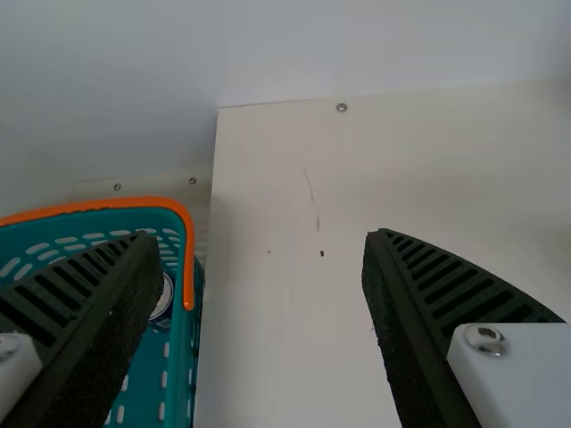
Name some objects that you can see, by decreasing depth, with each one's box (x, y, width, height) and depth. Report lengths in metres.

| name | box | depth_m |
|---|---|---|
| teal plastic basket | [0, 208, 204, 220] | 0.454 |
| metal can | [149, 273, 25, 60] | 0.351 |

